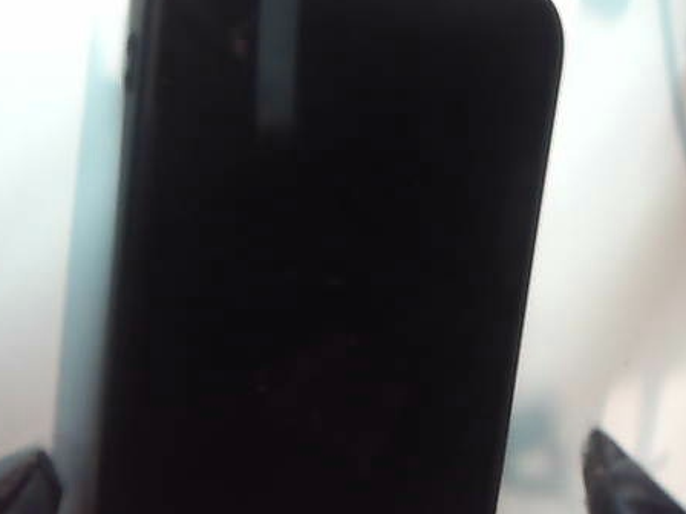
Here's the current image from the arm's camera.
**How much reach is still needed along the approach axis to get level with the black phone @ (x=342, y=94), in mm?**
42 millimetres.

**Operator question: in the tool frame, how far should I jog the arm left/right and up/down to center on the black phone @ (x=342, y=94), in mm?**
2 millimetres to the right, 38 millimetres up.

